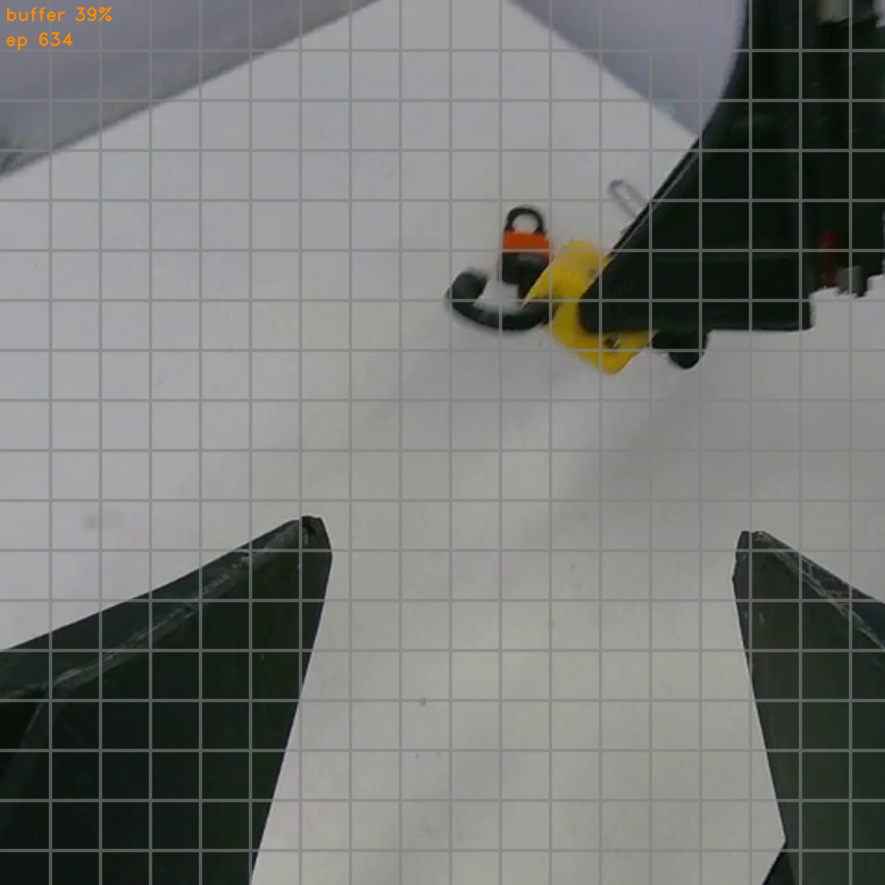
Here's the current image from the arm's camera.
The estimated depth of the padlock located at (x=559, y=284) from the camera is 0.284m.
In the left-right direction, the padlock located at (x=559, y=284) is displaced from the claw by 0.005m right.
